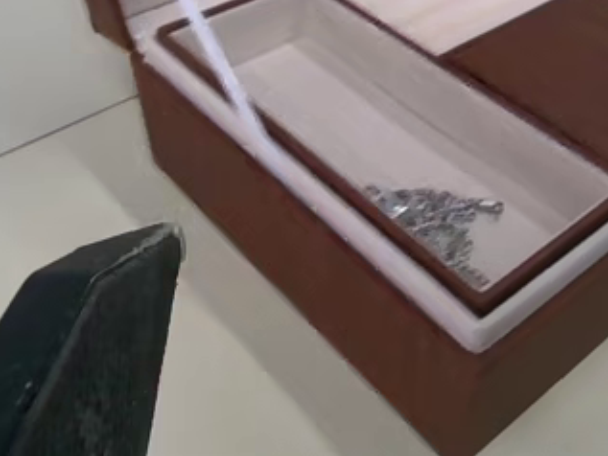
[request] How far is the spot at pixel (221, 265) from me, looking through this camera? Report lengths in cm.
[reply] 27 cm from the camera.
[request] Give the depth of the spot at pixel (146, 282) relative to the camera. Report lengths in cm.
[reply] About 9 cm.
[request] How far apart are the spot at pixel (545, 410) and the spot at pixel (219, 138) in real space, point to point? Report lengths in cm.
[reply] Around 13 cm.
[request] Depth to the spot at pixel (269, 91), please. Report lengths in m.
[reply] Close to 0.28 m.
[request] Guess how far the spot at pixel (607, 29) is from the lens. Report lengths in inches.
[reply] Looks like 10 in.
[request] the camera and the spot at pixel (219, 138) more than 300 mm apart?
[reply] no
